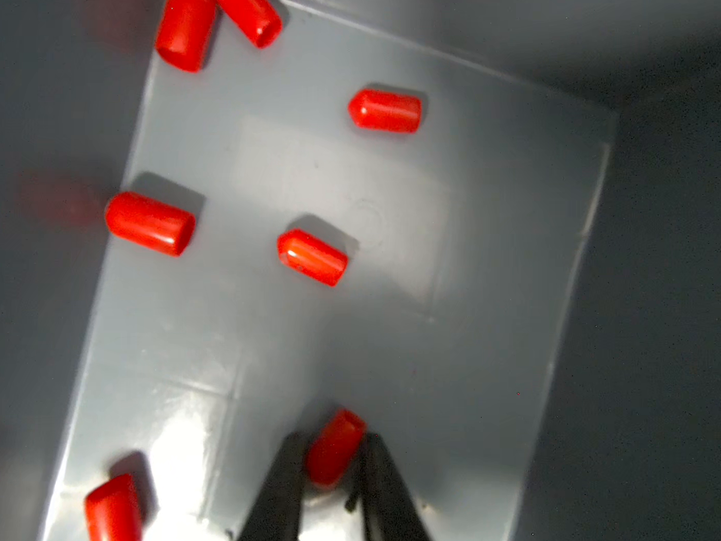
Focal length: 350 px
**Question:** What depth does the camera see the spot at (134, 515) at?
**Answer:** roughly 87 mm

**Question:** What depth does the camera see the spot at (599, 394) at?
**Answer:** roughly 90 mm

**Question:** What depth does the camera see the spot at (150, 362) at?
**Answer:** roughly 89 mm

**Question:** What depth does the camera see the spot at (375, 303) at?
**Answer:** roughly 96 mm

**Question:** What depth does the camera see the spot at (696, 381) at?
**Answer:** roughly 72 mm

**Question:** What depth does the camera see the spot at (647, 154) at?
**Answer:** roughly 93 mm

